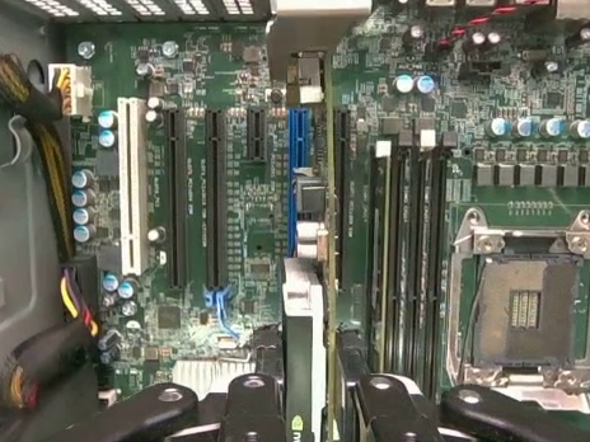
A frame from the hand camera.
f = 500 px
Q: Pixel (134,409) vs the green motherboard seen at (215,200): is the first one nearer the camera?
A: Yes.
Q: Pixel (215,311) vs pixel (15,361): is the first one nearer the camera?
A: No.
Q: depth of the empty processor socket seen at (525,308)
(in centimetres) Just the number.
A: 25.9
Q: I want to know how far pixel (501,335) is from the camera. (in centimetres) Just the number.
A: 26.0
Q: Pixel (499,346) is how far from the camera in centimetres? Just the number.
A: 26.1
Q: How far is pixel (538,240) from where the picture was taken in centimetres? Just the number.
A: 25.2
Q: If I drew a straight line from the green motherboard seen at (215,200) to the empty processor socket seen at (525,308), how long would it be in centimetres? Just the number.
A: 16.6
